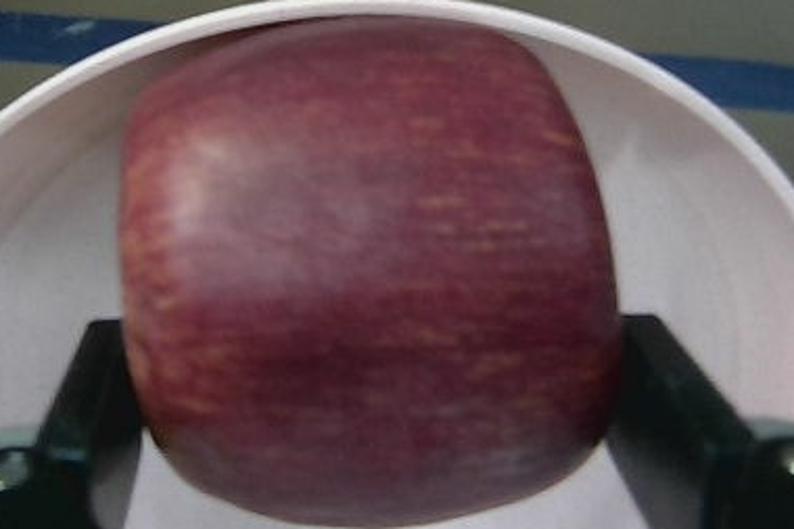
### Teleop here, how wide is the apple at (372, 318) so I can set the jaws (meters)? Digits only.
0.067

